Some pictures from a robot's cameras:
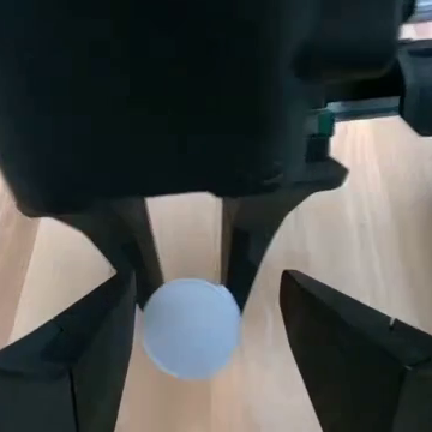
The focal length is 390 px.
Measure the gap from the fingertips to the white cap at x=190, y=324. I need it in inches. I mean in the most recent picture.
About 0.5 in
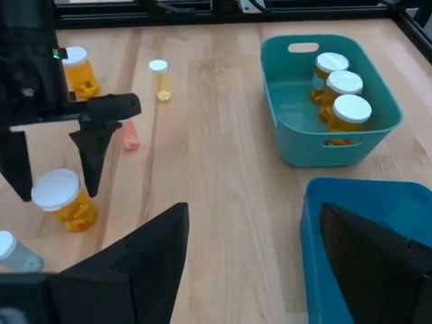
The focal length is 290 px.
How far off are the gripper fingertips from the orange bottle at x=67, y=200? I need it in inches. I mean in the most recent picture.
About 9.2 in
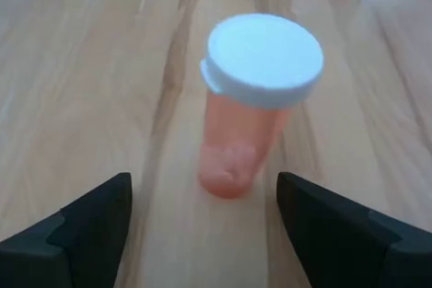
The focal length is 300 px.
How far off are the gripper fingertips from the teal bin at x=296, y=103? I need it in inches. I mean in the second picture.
About 14.8 in
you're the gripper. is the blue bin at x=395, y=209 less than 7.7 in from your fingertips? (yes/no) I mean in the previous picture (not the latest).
No
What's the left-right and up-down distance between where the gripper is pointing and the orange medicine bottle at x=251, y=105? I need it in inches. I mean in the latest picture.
0.2 in to the right, 1.5 in up
